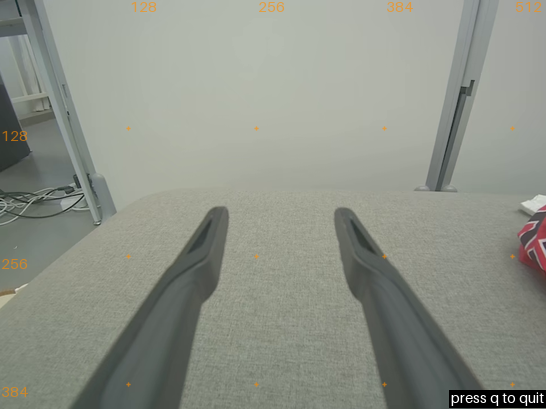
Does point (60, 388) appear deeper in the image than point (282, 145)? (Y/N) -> N
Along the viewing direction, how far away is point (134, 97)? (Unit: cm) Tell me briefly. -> The distance from the camera to point (134, 97) is 73.6 centimetres.
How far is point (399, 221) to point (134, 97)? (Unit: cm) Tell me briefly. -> The actual distance between point (399, 221) and point (134, 97) is close to 72.1 centimetres.
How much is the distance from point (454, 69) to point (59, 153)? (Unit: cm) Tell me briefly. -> A straight line from point (454, 69) to point (59, 153) would be 220.9 centimetres long.
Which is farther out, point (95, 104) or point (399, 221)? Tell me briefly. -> From the camera's viewpoint, the farther of point (95, 104) and point (399, 221) is point (95, 104).
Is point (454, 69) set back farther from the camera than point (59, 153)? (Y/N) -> N
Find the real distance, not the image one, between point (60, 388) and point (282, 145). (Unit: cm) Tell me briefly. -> As the crow flies, point (60, 388) to point (282, 145) is 62.0 centimetres.
